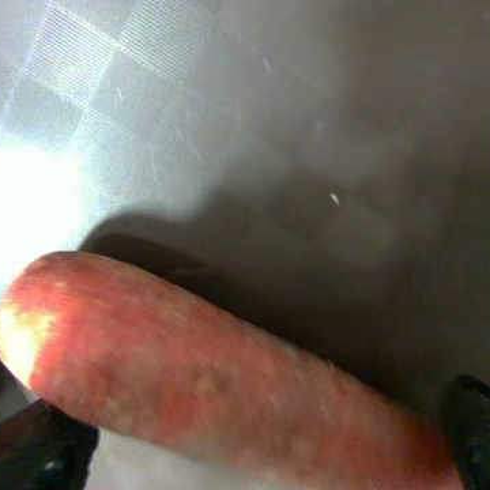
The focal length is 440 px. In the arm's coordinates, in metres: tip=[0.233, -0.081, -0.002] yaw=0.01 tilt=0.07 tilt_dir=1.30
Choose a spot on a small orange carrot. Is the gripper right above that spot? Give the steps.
Small orange carrot: at (195, 374)
Where the gripper would land: (261, 402)
Offset right in the picture ≈ -0.011 m
Offset up in the picture ≈ 0.019 m
Picture right, in the arm's axes = (cos(yaw), sin(yaw)) = (cos(0.01), sin(0.01)) = (1.000, 0.010)
Picture up, in the arm's axes = (-sin(yaw), cos(yaw)) = (-0.010, 1.000)
Move = offset right × picture right + offset up × picture up = -0.011 × (1.000, 0.010) + 0.019 × (-0.010, 1.000) = (-0.011, 0.019) m
Goal = tip + move = (0.233, -0.081) + (-0.011, 0.019) = (0.222, -0.062) m
Length of the move = √((-0.011)² + 0.019²) = 0.022 m
Lined up (within 0.02 m)? 0.022 ≥ 0.02, so no
